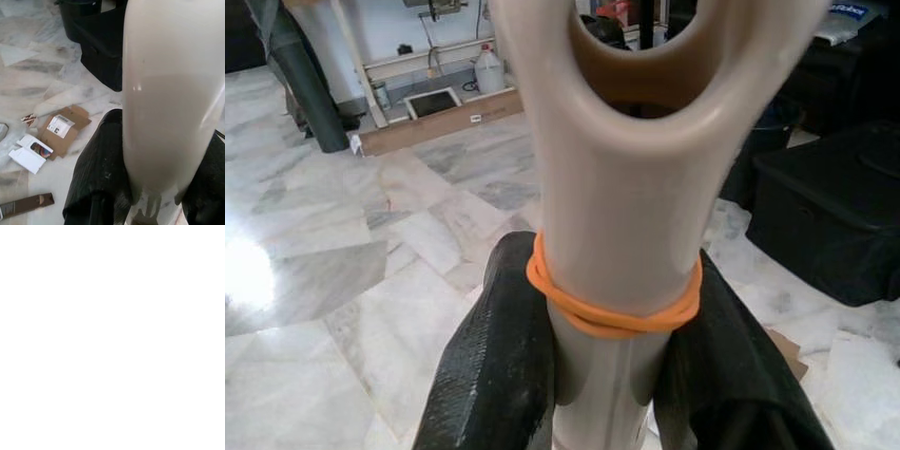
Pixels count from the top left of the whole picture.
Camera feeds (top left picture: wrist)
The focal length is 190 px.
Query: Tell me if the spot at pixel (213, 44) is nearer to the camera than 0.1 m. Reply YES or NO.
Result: YES
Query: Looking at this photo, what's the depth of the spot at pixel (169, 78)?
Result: 7 cm
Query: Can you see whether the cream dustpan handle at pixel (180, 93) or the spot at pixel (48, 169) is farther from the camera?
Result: the spot at pixel (48, 169)
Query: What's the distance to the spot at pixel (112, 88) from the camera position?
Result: 97 cm
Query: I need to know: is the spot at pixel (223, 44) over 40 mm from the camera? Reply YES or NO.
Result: YES
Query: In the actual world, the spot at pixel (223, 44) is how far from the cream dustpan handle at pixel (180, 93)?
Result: 2 cm
